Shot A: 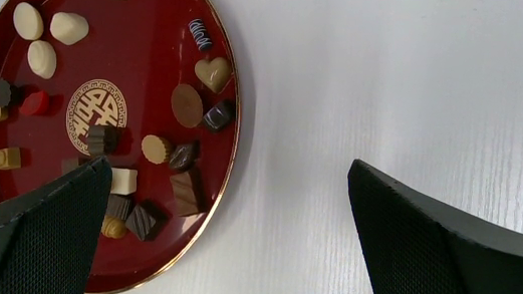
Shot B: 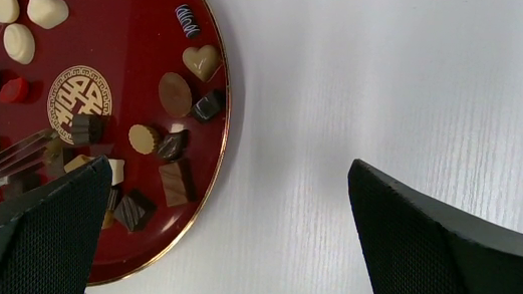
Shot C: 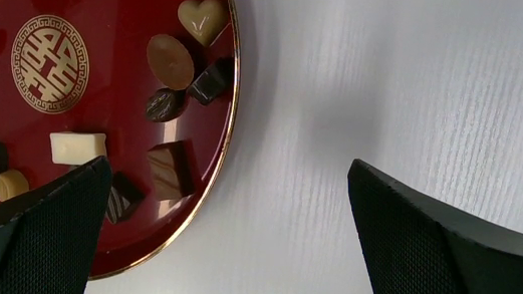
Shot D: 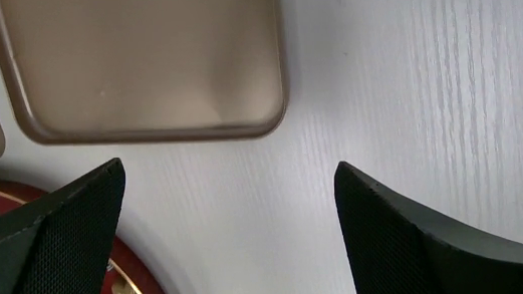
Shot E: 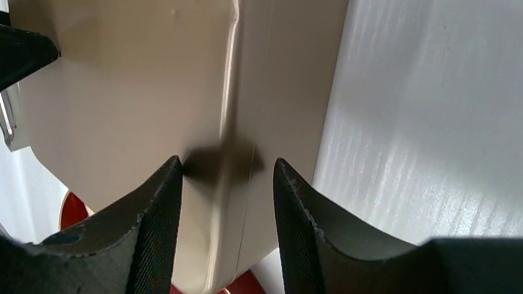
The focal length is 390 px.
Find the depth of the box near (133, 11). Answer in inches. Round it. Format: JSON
{"result_in": 6}
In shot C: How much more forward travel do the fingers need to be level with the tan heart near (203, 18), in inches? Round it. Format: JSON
{"result_in": 4}
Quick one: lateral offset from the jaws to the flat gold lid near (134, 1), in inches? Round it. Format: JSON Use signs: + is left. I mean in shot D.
{"left_in": 2}
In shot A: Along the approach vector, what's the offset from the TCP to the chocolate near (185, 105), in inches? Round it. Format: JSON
{"result_in": 5}
